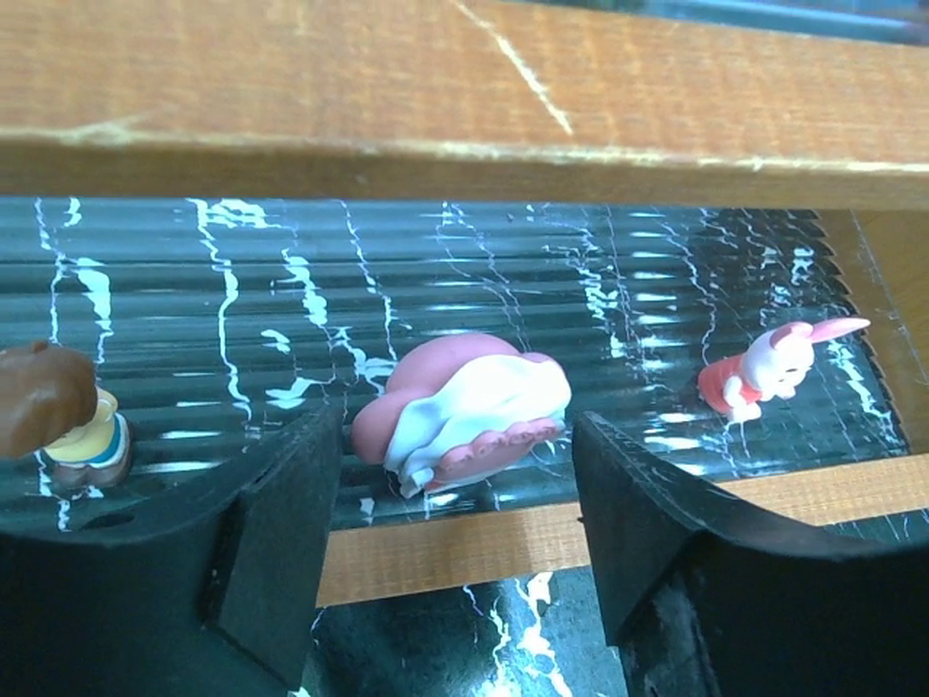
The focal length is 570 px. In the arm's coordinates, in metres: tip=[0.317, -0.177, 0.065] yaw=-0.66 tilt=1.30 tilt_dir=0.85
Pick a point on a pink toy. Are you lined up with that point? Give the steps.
Pink toy: pixel (469, 402)
Going straight down, the gripper lands at: (459, 427)
Gap right in the image: about -0.002 m
Gap up in the image: about 0.000 m
Image right, in the arm's axes = (cos(yaw), sin(yaw)) = (cos(-0.66), sin(-0.66)) = (0.790, -0.613)
Image up, in the arm's axes = (-sin(yaw), cos(yaw)) = (0.613, 0.790)
Move = gap right * image right + gap up * image up = -0.002 * (0.790, -0.613) + 0.000 * (0.613, 0.790) = (-0.002, 0.001) m
Target = tip + move = (0.317, -0.177) + (-0.002, 0.001) = (0.315, -0.176) m
Length of the move = sqrt((-0.002)^2 + 0.001^2) = 0.002 m
Lined up (within 0.02 m)? 0.002 < 0.02, so yes
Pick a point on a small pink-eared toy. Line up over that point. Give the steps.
Small pink-eared toy: pixel (775, 363)
Going straight down, the gripper lands at: (459, 427)
Gap right in the image: about 0.101 m
Gap up in the image: about 0.026 m
Image right, in the arm's axes = (cos(yaw), sin(yaw)) = (cos(-0.66), sin(-0.66)) = (0.790, -0.613)
Image up, in the arm's axes = (-sin(yaw), cos(yaw)) = (0.613, 0.790)
Move = gap right * image right + gap up * image up = 0.101 * (0.790, -0.613) + 0.026 * (0.613, 0.790) = (0.096, -0.041) m
Target = tip + move = (0.317, -0.177) + (0.096, -0.041) = (0.413, -0.218) m
Length of the move = sqrt(0.096^2 + (-0.041)^2) = 0.104 m
Already lined up (within 0.02 m)? 0.104 >= 0.02, so no
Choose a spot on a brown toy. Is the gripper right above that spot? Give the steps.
Brown toy: pixel (55, 413)
Going straight down, the gripper lands at: (459, 427)
Gap right in the image: about -0.090 m
Gap up in the image: about -0.006 m, after correcting for the viewing angle (in raw pixels, the point is above the landing spot)
Image right, in the arm's axes = (cos(yaw), sin(yaw)) = (cos(-0.66), sin(-0.66)) = (0.790, -0.613)
Image up, in the arm's axes = (-sin(yaw), cos(yaw)) = (0.613, 0.790)
Move = gap right * image right + gap up * image up = -0.090 * (0.790, -0.613) + (-0.006) * (0.613, 0.790) = (-0.075, 0.050) m
Target = tip + move = (0.317, -0.177) + (-0.075, 0.050) = (0.242, -0.127) m
Length of the move = sqrt((-0.075)^2 + 0.050^2) = 0.090 m
Lined up (within 0.02 m)? 0.090 >= 0.02, so no
